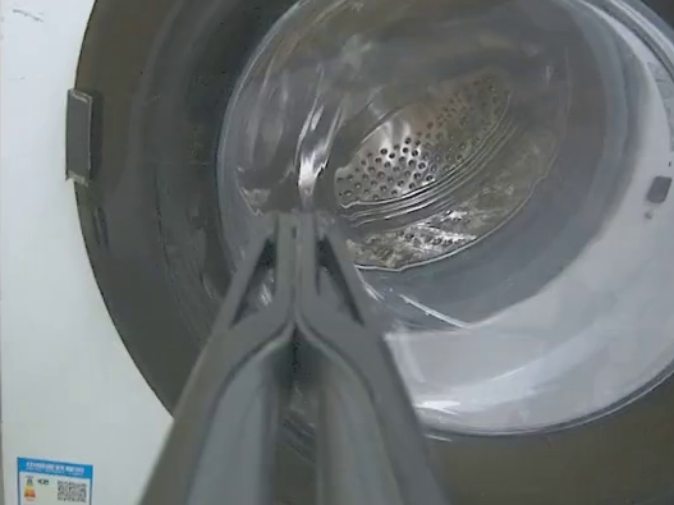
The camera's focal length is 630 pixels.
Question: Farther one, point column 77, row 157 or point column 41, row 432?
Answer: point column 41, row 432

Question: Farther one, point column 19, row 38 or point column 30, row 339?
Answer: point column 30, row 339

Question: Farther one, point column 104, row 414 or point column 31, row 212?
Answer: point column 104, row 414

Question: Report the depth value at point column 26, row 285.
Answer: 0.49 m

Question: If you measured straight from point column 41, row 432 to point column 30, row 339 with a ruler, what would you get?
Answer: 0.10 m

Question: Please give distance of point column 77, row 157 from point column 104, row 414.
Answer: 0.26 m

